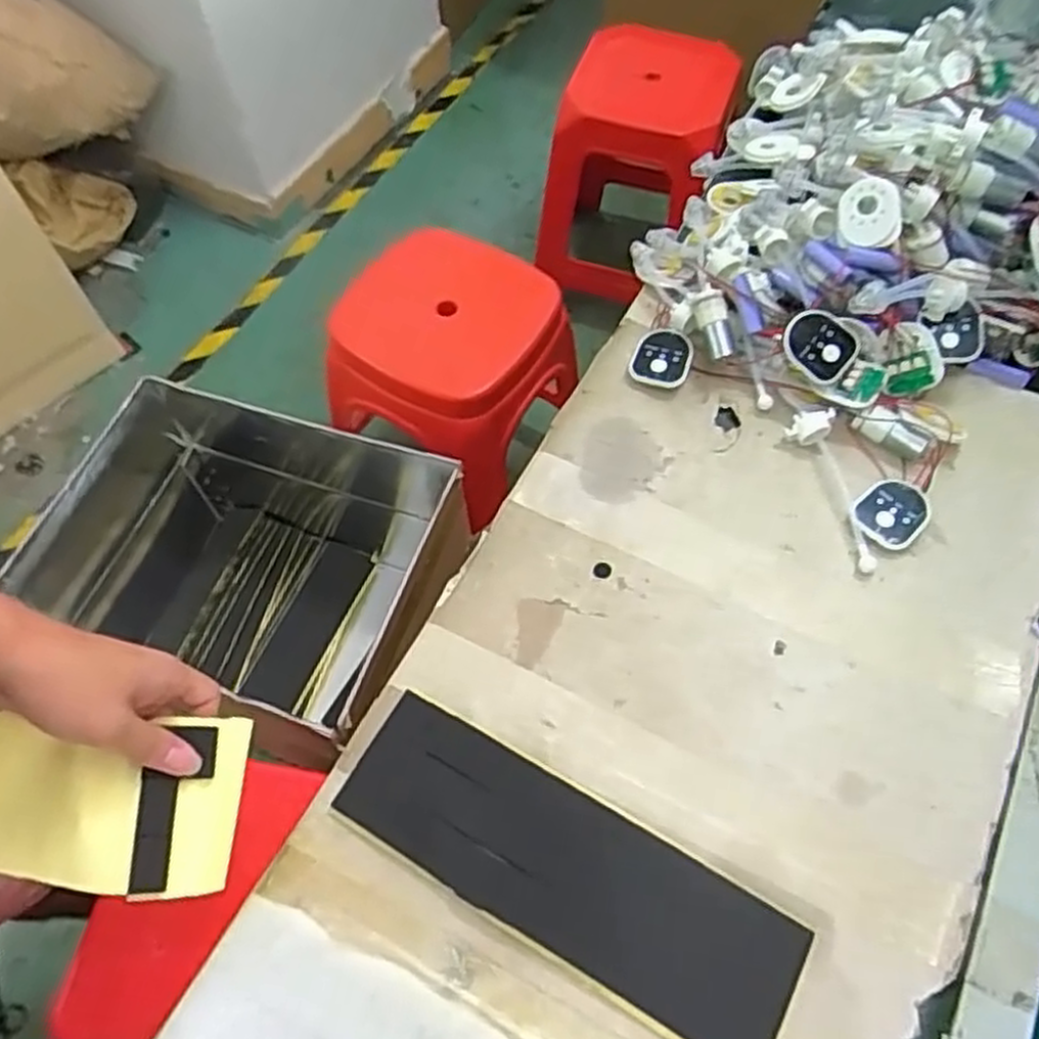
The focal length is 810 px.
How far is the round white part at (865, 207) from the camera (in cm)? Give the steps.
Endpoints: (869, 175), (869, 248)
True span ≈ 6.0 cm
Span in the image = 248 − 175 = 73 px
Distance from the camera = focal length × true span ÷ span in the image = 810 × 6.0 ÷ 73 = 66.6 cm
